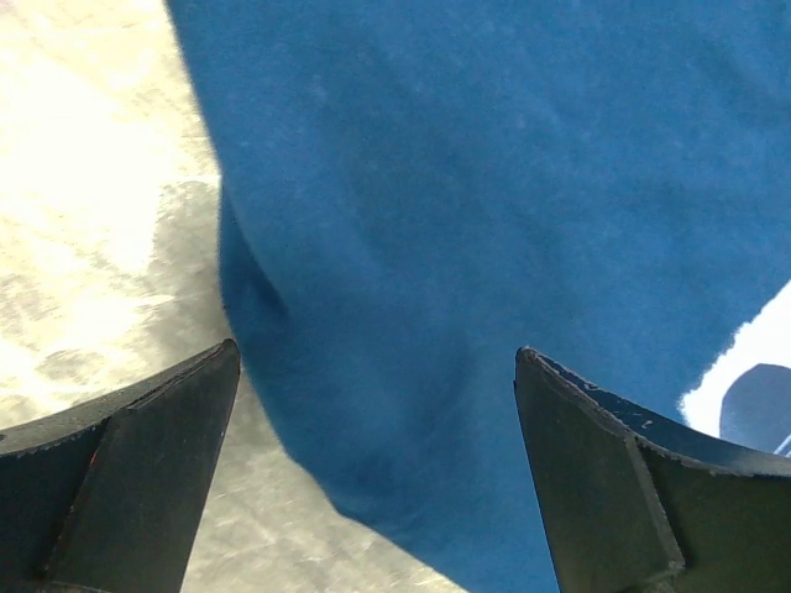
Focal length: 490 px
I need to line up with the cloth at column 465, row 182. How far sideways? Answer: 3.0 cm to the right
How far to go forward till I'm level with the cloth at column 465, row 182? Answer: 6.0 cm
